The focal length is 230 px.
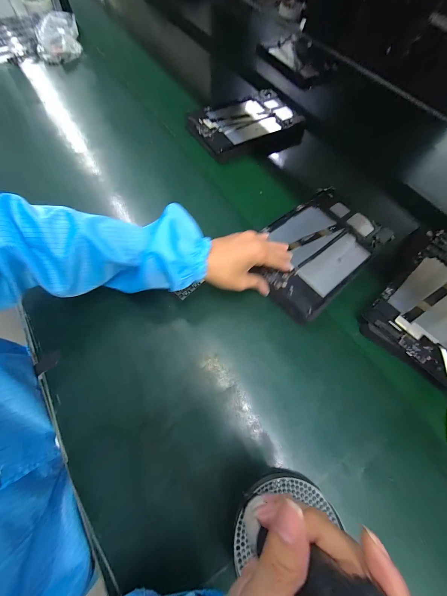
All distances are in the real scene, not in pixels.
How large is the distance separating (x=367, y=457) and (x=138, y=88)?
3.467 ft

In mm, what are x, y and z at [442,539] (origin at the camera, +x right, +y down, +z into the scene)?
(209, 230, 218)

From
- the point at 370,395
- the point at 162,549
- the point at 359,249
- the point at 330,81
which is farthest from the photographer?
the point at 330,81

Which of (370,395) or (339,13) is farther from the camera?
(339,13)

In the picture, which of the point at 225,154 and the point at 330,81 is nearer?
the point at 225,154

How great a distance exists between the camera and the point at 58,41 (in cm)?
58.3

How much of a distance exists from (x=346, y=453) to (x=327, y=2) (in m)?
1.163

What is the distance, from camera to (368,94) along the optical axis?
608 mm

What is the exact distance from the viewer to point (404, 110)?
1.952 feet

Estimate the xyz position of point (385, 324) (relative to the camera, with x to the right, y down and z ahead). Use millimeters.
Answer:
(227, 37, 319)

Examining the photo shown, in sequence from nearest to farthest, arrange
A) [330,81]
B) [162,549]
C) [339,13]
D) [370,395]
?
1. [162,549]
2. [370,395]
3. [330,81]
4. [339,13]

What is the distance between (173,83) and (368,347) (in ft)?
3.206

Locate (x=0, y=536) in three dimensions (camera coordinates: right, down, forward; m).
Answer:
(-0.172, 0.183, 0.176)

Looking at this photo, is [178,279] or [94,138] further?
[94,138]

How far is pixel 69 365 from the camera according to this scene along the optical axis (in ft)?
0.997

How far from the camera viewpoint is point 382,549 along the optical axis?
0.114 m

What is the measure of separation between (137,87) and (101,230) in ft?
2.507

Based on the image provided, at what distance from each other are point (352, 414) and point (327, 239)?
25.7 cm

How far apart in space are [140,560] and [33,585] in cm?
8.8

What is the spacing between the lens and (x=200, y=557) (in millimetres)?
224

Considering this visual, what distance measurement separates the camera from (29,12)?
0.713 metres

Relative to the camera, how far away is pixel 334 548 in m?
0.129

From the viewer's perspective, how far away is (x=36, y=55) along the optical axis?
2.032 ft
